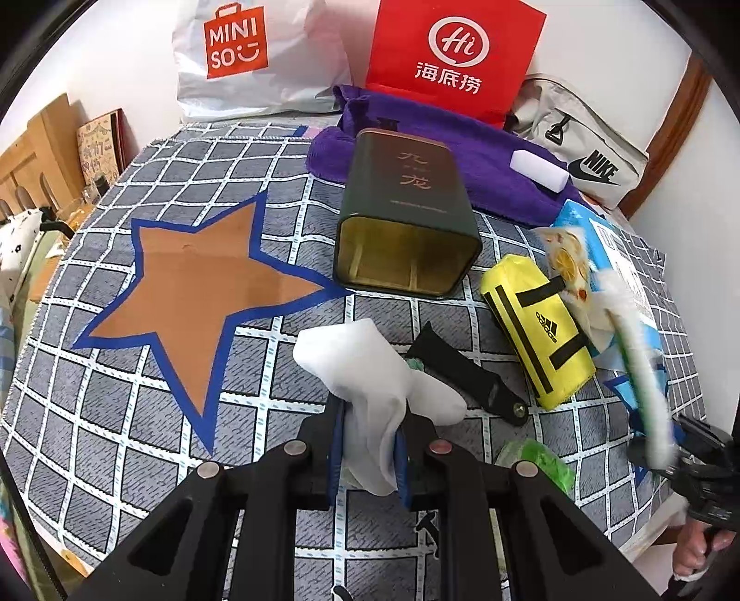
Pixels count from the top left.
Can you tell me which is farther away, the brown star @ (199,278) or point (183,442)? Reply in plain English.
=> Checking the brown star @ (199,278) against point (183,442), the farther from the camera turns out to be the brown star @ (199,278).
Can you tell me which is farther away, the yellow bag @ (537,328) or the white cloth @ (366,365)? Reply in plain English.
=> Checking the yellow bag @ (537,328) against the white cloth @ (366,365), the farther from the camera turns out to be the yellow bag.
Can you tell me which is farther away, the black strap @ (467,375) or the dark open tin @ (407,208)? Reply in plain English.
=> Checking the black strap @ (467,375) against the dark open tin @ (407,208), the farther from the camera turns out to be the black strap.
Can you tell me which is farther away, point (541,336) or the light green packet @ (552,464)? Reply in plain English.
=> Checking point (541,336) against the light green packet @ (552,464), the farther from the camera turns out to be point (541,336).
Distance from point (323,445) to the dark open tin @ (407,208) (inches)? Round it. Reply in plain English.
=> The estimated distance from point (323,445) to the dark open tin @ (407,208) is 5 inches.
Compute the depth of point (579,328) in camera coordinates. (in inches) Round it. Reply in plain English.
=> From where the picture was taken, point (579,328) is about 6 inches away.
